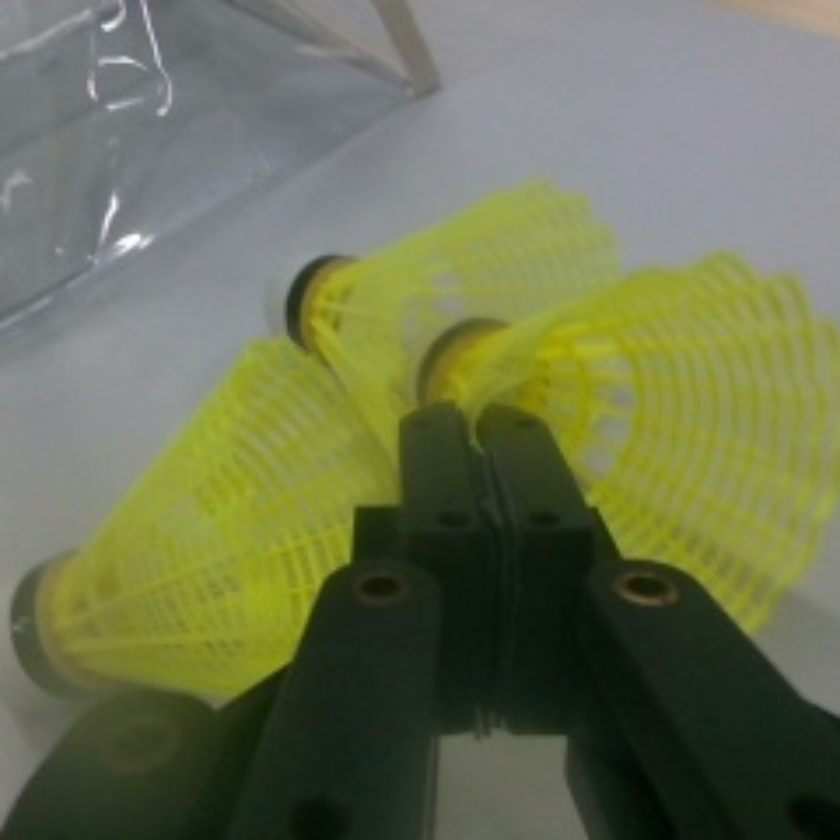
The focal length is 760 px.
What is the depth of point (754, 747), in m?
0.05
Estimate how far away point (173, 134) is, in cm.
27.8
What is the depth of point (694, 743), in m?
0.05
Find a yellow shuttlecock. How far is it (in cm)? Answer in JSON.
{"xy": [169, 607], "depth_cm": 10.7}
